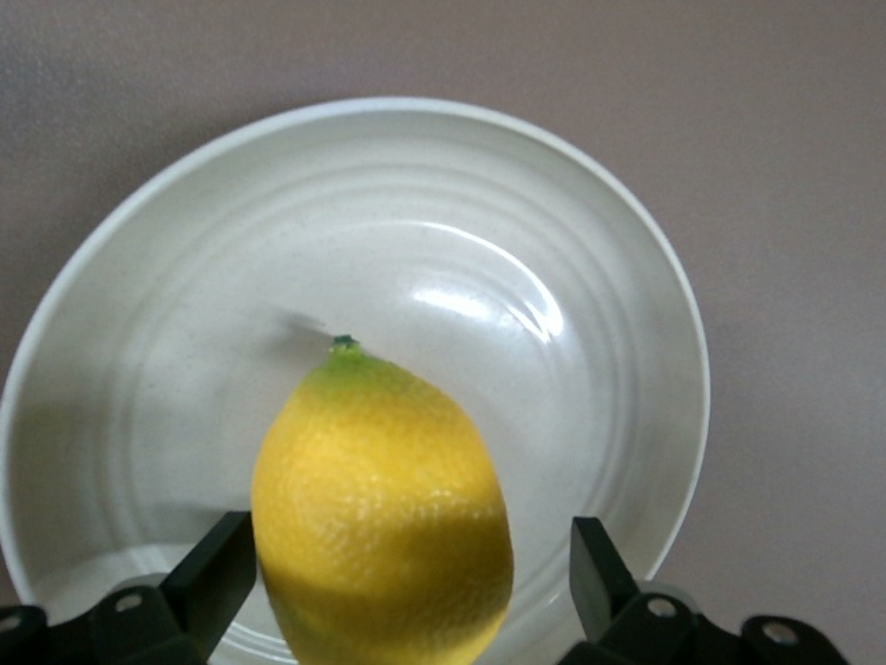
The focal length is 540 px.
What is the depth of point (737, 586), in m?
0.244
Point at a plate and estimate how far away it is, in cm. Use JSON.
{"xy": [554, 277], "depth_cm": 16.7}
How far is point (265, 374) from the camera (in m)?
0.150
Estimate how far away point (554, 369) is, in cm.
17.8
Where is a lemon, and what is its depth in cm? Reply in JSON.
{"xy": [381, 513], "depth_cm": 10.9}
